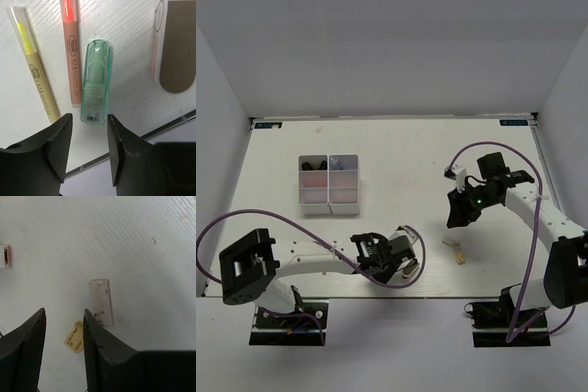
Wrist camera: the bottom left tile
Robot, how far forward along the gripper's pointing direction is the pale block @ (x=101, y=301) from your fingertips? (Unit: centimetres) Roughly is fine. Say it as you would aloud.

Six centimetres

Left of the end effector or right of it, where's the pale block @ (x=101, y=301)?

Right

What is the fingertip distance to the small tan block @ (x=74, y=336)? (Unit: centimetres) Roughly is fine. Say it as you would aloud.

Eleven centimetres

